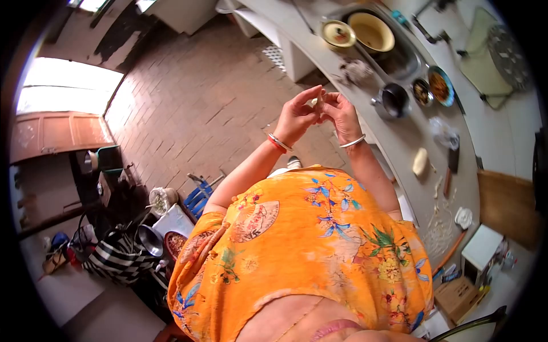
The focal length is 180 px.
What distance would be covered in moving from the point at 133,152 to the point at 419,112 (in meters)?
2.64

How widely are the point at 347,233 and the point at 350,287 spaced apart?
0.07 m

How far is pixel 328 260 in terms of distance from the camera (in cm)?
18.9

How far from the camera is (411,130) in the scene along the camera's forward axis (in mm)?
541

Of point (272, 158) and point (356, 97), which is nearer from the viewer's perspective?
point (272, 158)

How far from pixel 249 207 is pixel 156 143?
1.85 metres

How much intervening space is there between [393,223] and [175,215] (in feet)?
4.21

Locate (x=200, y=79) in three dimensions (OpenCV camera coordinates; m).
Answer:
(-0.746, -0.871, 1.368)

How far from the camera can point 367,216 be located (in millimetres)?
230

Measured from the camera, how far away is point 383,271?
16.9 cm

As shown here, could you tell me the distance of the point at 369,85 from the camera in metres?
0.54

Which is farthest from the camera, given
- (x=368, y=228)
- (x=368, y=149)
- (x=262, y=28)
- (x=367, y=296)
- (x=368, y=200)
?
(x=262, y=28)

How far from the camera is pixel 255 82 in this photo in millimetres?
1314

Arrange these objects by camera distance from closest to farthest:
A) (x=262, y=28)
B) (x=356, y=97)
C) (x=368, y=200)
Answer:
(x=368, y=200), (x=356, y=97), (x=262, y=28)

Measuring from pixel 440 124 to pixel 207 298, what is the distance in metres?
0.89

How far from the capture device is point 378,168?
0.34m

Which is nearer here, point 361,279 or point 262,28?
point 361,279

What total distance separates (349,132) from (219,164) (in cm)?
131.2

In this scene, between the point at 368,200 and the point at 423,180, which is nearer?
the point at 368,200

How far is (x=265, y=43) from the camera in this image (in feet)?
3.99

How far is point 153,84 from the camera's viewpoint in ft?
4.87

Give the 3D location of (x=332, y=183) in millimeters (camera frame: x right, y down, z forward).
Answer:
(89, 19, 284)

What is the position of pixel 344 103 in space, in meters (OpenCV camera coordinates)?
(0.146, -0.153, 0.351)
